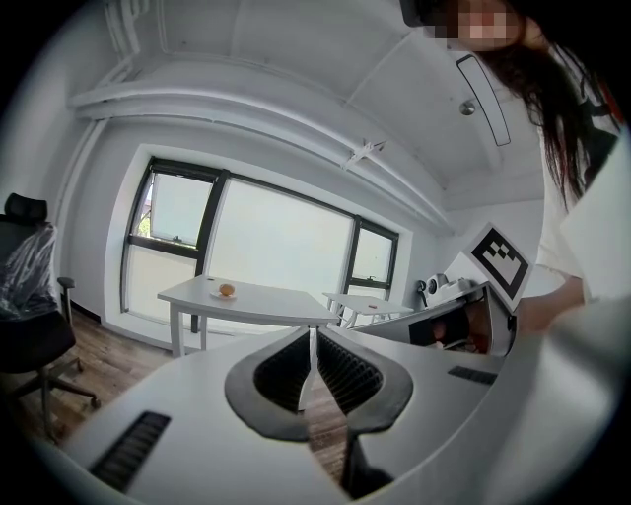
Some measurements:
| pixel of the white desk | (265, 302) |
| pixel (244, 135) distance from lens (inches) | 41.7 |
| true distance pixel (356, 256) to pixel (396, 148) (inches) | 67.8 |
